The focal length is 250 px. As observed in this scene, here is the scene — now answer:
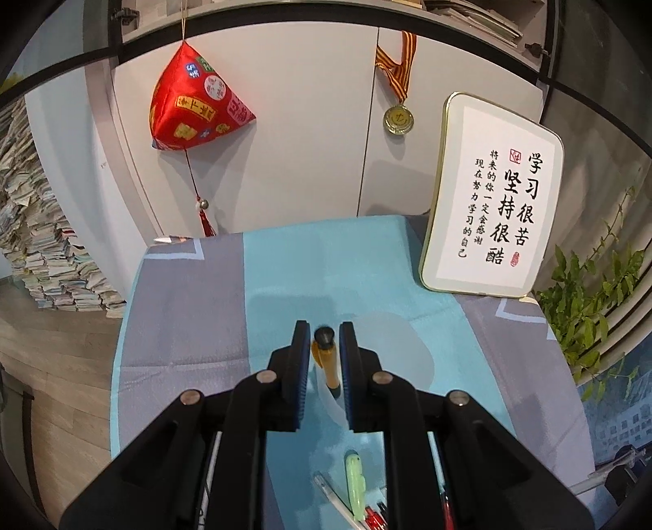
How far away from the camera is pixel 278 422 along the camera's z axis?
0.216 ft

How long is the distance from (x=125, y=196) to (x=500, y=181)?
66.7 cm

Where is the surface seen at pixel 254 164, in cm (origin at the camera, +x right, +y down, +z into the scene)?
(-15.3, -21.3, 47.9)

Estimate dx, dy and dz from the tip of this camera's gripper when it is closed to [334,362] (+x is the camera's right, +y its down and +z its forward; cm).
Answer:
(0.4, 1.6, -0.6)

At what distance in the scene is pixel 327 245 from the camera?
341mm

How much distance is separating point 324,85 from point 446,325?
444 millimetres

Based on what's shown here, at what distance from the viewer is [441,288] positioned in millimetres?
290

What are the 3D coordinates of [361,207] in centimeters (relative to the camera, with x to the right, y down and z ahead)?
(8.5, -14.9, 61.8)

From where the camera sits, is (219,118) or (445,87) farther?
(445,87)

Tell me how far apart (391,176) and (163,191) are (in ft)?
1.771

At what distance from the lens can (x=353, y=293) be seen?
291 mm

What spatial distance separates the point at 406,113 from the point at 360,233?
290 mm

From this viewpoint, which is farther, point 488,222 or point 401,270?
point 401,270

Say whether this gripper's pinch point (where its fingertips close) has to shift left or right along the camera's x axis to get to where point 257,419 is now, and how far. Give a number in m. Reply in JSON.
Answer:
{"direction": "left", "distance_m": 0.019}

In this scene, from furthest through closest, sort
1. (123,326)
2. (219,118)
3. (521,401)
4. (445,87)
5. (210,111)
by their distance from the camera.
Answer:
(445,87) > (219,118) > (210,111) > (123,326) > (521,401)

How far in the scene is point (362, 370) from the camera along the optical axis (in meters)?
0.082

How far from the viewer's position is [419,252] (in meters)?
0.339

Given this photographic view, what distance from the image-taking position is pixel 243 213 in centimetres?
56.7

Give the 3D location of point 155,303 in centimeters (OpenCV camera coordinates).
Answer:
(-21.8, 4.7, 26.1)

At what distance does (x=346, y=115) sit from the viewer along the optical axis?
43.1 cm

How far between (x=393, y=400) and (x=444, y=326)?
0.756 ft

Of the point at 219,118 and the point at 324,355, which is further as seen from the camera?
the point at 219,118

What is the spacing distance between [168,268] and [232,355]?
0.169 metres

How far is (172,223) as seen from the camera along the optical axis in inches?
21.18

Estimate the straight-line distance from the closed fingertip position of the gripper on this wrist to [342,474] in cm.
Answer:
14.9

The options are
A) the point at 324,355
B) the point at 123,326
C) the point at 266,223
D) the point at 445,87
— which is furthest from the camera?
the point at 266,223

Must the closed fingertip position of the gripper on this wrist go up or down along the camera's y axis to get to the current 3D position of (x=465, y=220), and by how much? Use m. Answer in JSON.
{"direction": "up", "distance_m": 0.087}
